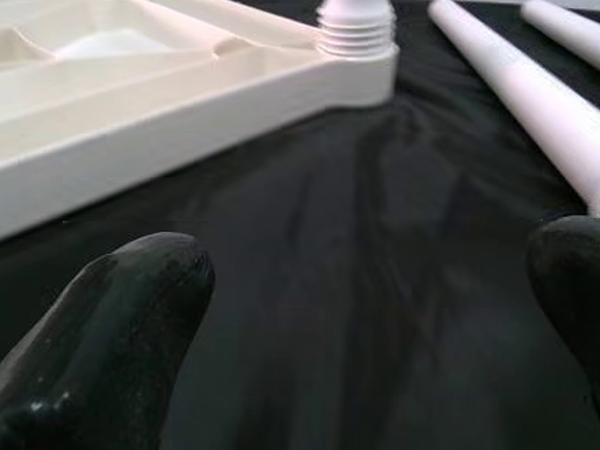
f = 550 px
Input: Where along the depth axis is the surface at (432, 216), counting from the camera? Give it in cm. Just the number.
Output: 26.1
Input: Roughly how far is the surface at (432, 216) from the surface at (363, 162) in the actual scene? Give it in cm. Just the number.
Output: 6.2
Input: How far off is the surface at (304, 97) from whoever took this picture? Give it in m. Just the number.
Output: 0.346
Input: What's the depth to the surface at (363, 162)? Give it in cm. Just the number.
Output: 30.7
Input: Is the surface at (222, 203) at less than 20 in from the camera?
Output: yes
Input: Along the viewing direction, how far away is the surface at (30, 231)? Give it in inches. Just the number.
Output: 10.5
